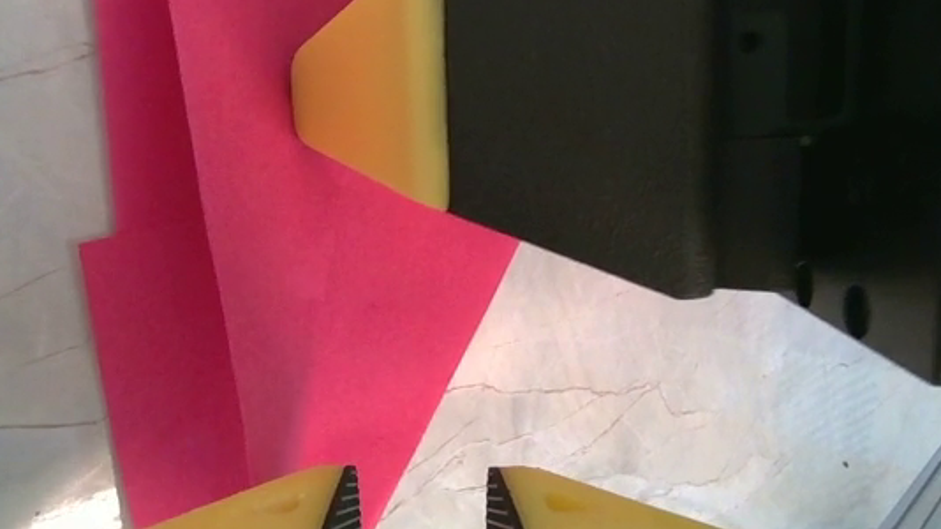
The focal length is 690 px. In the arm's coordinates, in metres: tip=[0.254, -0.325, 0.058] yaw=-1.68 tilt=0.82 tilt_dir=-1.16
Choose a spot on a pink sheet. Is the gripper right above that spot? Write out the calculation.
Pink sheet: pixel (339, 316)
Going straight down, the gripper lands at: (267, 425)
Offset right in the image: about 0.015 m
Offset up in the image: about 0.018 m
Image right, in the arm's axes = (cos(yaw), sin(yaw)) = (cos(-1.68), sin(-1.68)) = (-0.109, -0.994)
Image up, in the arm's axes = (-sin(yaw), cos(yaw)) = (0.994, -0.109)
Move = offset right * image right + offset up * image up = 0.015 * (-0.109, -0.994) + 0.018 * (0.994, -0.109) = (0.016, -0.017) m
Goal = tip + move = (0.254, -0.325) + (0.016, -0.017) = (0.270, -0.342) m
Distance to move = sqrt(0.016^2 + (-0.017)^2) = 0.023 m
Lined up (within 0.02 m)? 0.023 >= 0.02, so no
